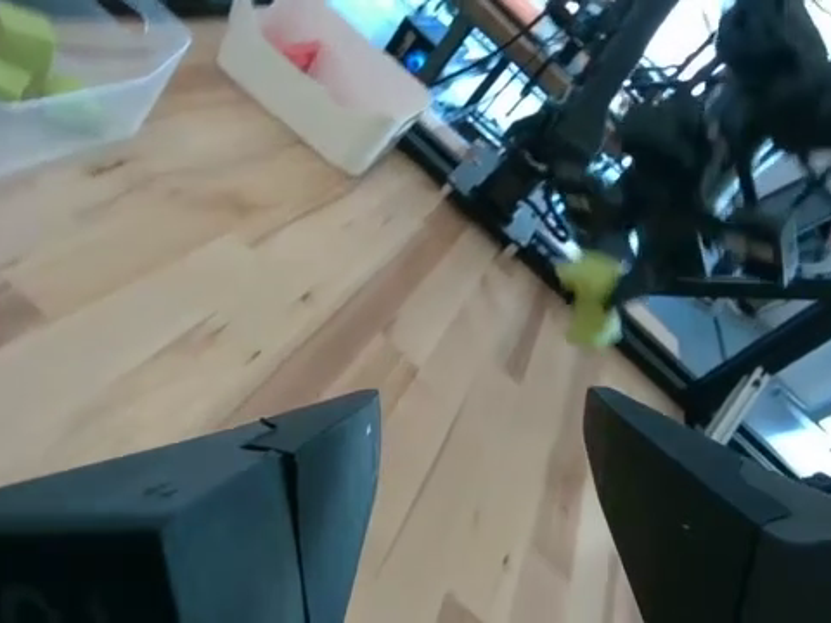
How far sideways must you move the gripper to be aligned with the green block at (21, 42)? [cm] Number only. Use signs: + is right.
-27.2
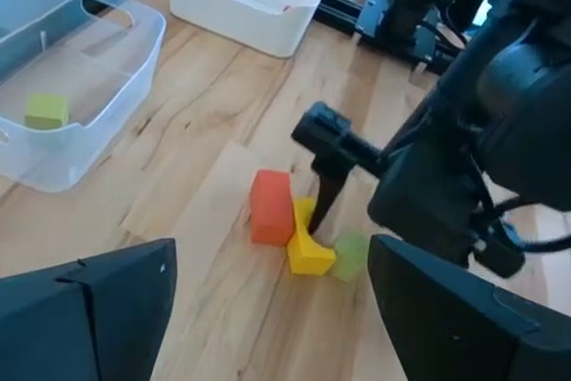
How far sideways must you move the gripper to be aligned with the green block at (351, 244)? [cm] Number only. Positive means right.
9.7
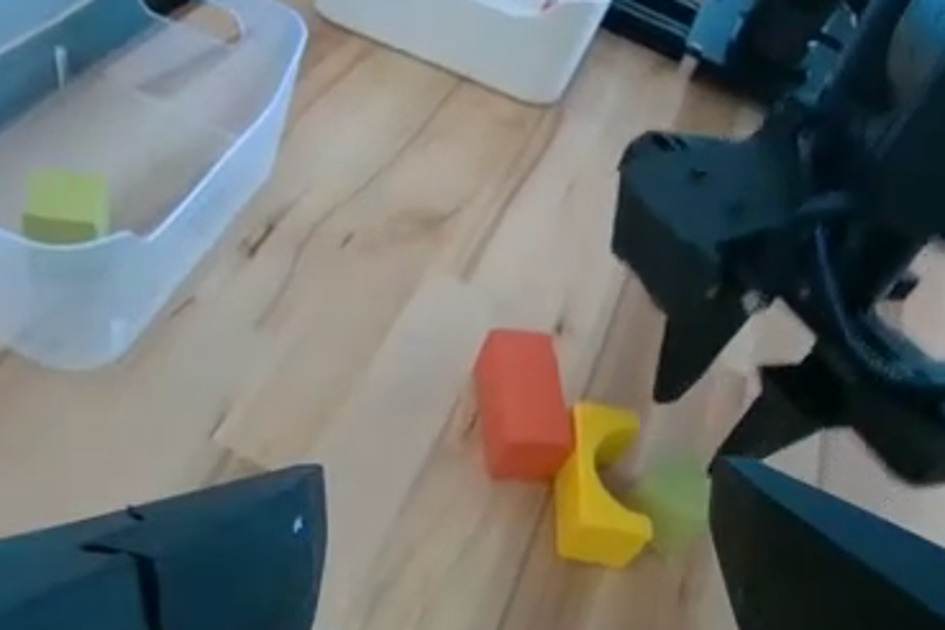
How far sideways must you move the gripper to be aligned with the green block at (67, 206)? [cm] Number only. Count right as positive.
-17.0
